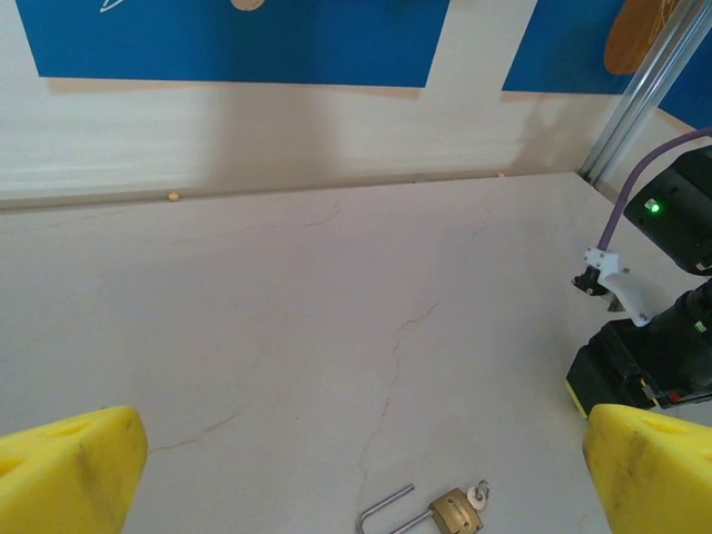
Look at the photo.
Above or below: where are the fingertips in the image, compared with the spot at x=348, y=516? above
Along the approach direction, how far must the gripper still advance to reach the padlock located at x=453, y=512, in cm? about 12.8 cm
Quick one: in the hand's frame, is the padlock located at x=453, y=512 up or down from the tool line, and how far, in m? 0.211 m down
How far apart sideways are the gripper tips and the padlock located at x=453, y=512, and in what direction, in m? 0.064 m to the right
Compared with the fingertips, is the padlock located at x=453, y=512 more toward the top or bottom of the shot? bottom
